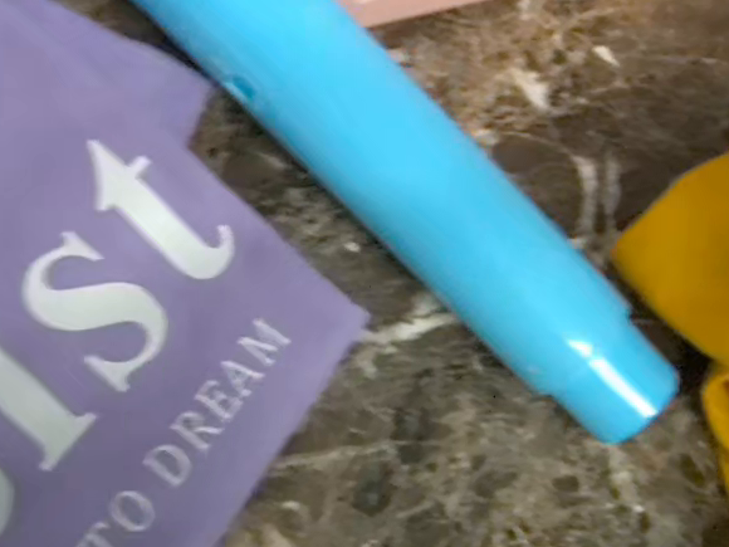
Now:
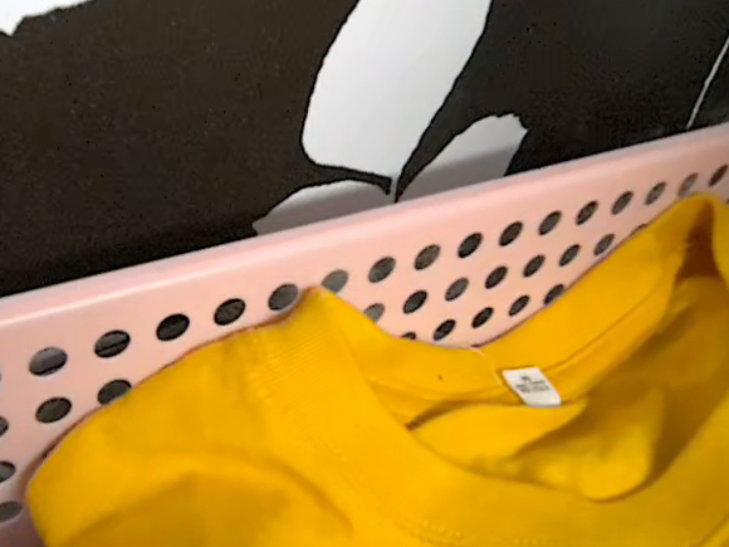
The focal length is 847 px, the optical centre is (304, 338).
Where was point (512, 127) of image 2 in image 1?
out of view
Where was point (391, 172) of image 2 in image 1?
out of view
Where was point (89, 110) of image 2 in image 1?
out of view
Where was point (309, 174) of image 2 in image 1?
out of view
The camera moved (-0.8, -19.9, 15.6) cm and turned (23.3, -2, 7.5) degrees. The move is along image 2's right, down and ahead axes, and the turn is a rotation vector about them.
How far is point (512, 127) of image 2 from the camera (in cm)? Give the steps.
Same point in image 1: out of view, so can't triangulate
Estimated depth ≈ 38.6 cm
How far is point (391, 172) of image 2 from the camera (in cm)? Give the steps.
Same point in image 1: out of view, so can't triangulate
Estimated depth ≈ 35.7 cm
